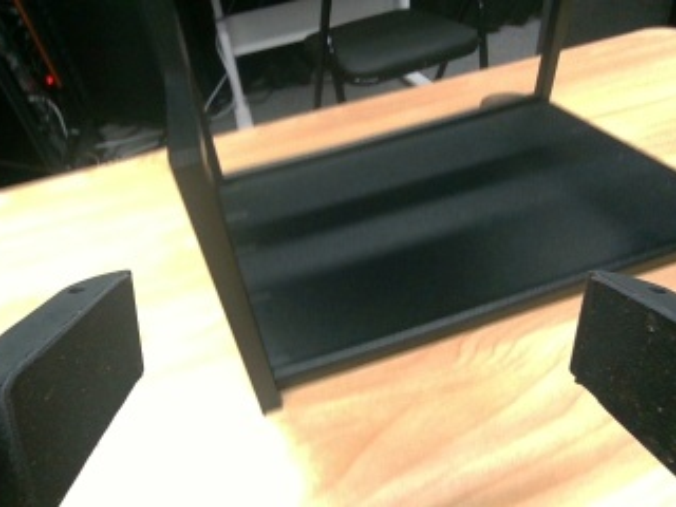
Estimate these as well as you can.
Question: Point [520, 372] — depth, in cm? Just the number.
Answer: 19.8

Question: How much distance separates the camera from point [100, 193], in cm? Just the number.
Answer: 34.6

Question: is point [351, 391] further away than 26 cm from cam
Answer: nope

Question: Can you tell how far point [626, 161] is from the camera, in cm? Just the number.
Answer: 29.4

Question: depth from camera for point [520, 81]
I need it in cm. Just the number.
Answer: 42.5

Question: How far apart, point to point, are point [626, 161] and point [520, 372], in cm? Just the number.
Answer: 17.7

